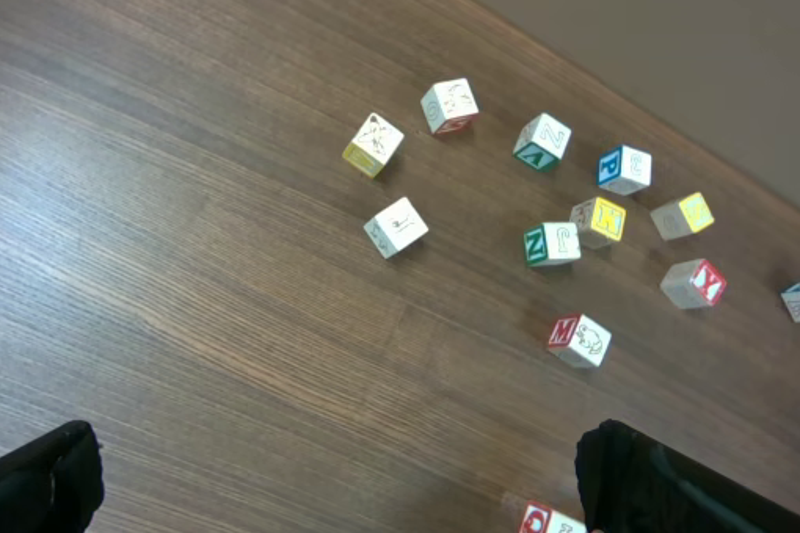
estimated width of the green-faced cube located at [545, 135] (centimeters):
3.9
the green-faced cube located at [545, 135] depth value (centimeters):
40.9
